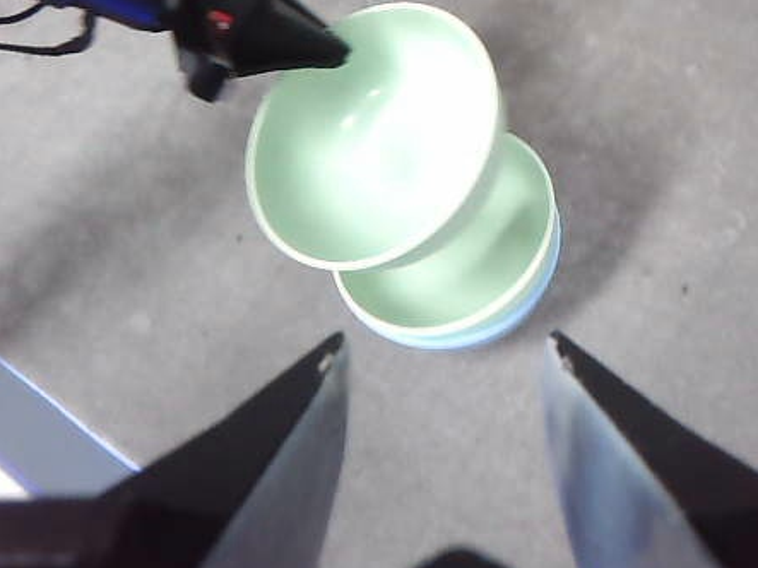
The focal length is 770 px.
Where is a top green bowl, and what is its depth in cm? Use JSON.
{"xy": [368, 149], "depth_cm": 42.1}
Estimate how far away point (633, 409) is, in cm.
10.2
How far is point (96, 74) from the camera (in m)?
0.653
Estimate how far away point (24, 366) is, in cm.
52.1
